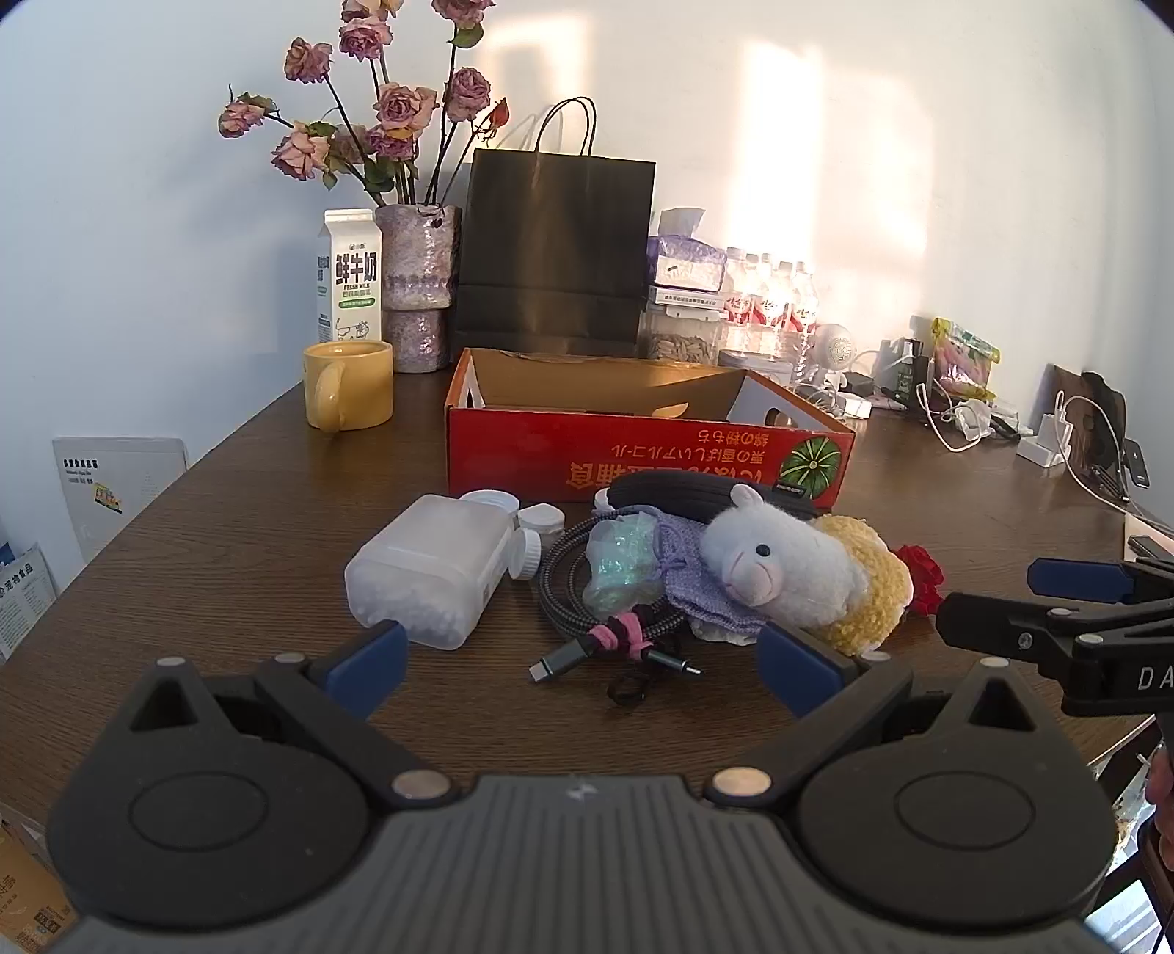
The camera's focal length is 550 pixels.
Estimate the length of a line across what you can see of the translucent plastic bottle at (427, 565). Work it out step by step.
Real span ~ 6.9 cm
Opposite edges: (364, 545), (494, 588)
Span in the image = sqrt((494 - 364)**2 + (588 - 545)**2) = 137 px
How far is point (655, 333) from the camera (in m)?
0.757
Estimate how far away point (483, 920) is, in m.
0.037
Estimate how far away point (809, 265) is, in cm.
80.2
